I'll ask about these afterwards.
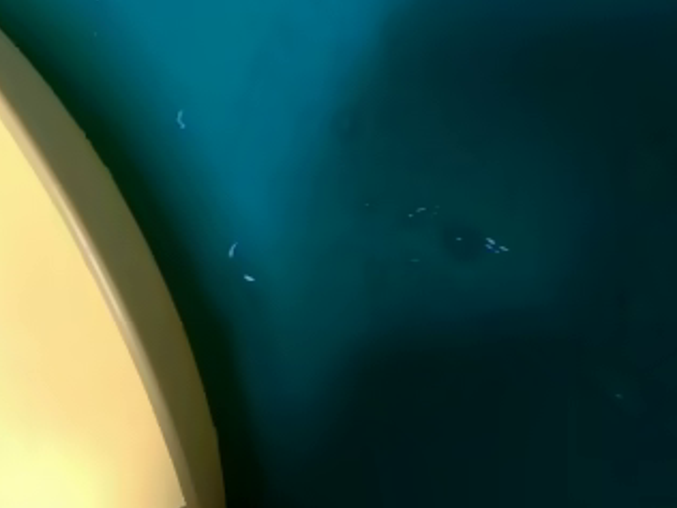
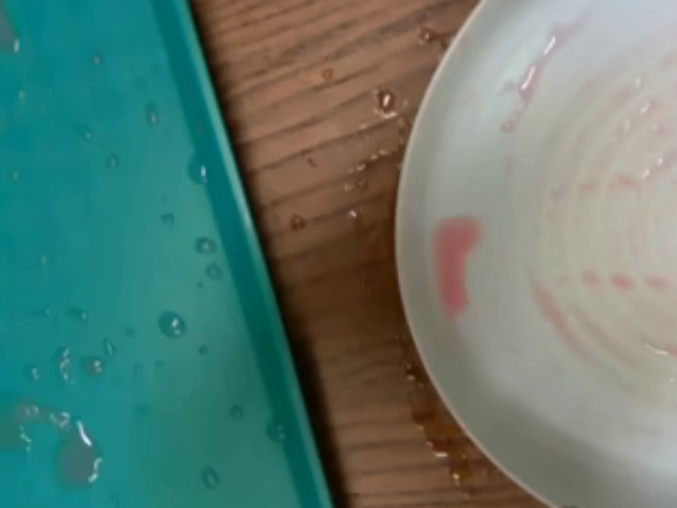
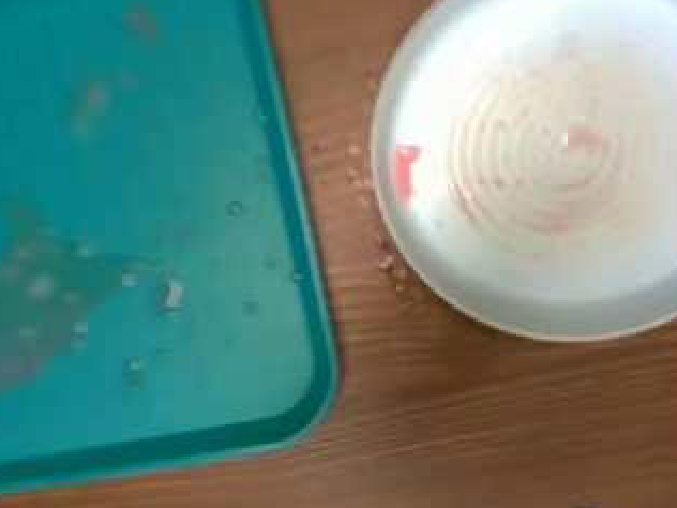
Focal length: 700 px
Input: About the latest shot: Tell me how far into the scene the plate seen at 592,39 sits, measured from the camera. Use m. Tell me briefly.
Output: About 0.376 m from the camera.
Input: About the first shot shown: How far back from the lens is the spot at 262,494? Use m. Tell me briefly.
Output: Roughly 0.092 m.
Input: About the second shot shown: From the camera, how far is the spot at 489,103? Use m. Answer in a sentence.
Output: It's 0.205 m away.
